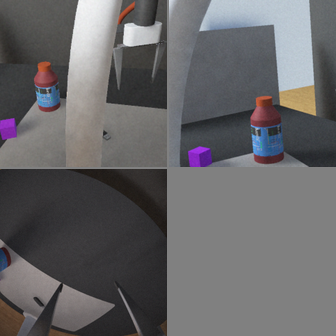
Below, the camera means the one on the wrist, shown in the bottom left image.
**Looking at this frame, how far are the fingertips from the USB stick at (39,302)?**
0.175 m.

